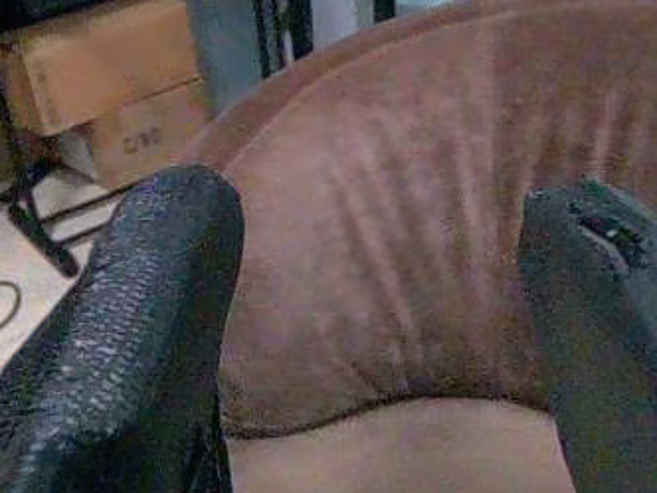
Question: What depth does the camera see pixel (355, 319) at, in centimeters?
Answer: 70.2 cm

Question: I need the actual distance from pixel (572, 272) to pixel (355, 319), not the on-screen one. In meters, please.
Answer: 0.623 m

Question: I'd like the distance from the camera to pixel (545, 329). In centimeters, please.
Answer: 9.5 cm

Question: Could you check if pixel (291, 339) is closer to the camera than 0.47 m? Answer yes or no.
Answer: no

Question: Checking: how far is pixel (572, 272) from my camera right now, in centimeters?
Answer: 8.2 cm

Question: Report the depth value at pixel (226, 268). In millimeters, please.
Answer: 85 mm

